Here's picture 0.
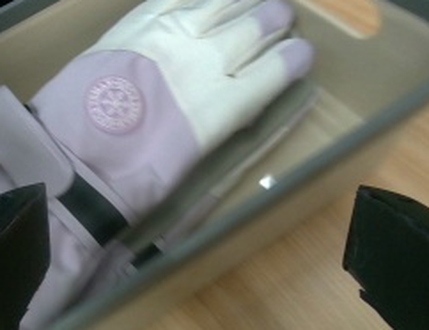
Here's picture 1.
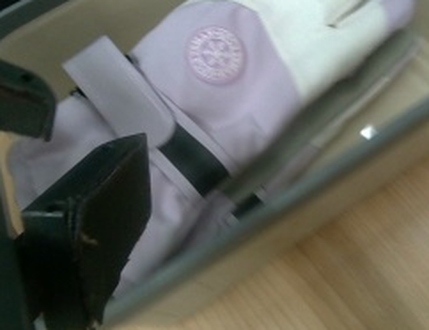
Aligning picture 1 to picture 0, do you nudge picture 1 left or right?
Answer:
left
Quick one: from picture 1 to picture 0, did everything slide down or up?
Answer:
down
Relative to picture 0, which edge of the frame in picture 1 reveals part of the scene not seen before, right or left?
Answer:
left
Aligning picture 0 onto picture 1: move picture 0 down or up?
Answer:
up
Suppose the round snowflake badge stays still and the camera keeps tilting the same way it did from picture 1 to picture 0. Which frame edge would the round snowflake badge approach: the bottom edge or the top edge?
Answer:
the bottom edge
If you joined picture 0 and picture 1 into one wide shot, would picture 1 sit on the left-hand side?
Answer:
yes
